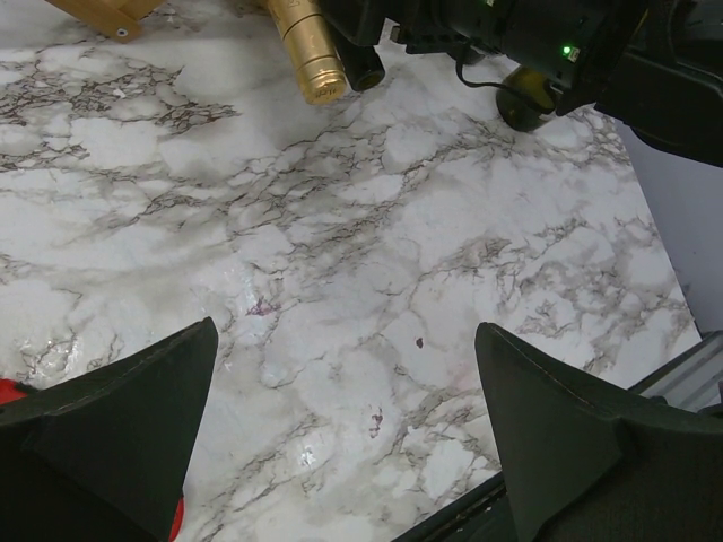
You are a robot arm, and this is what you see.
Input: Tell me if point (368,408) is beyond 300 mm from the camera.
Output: yes
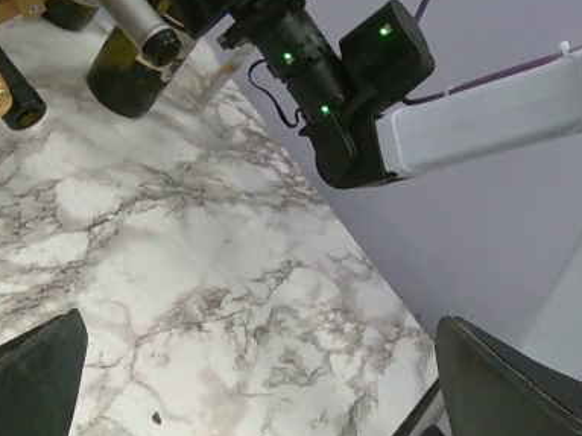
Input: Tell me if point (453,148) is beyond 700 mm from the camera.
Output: no
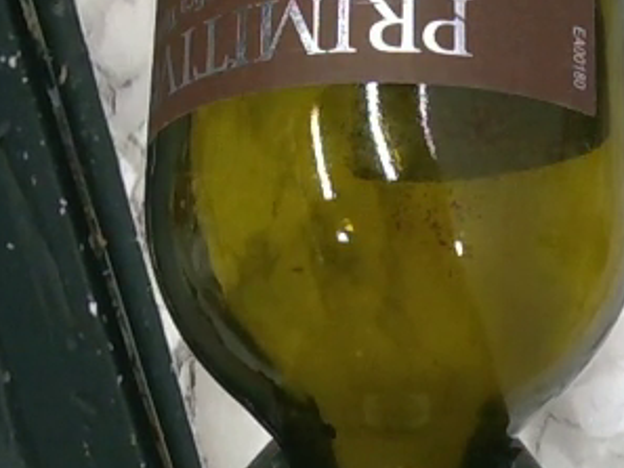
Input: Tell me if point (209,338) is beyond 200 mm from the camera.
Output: no
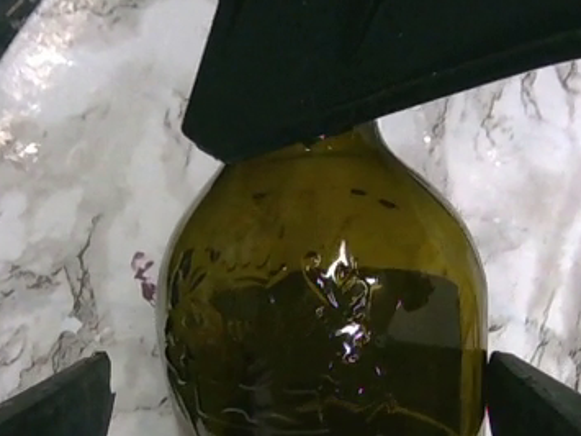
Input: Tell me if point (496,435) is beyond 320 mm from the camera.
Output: no
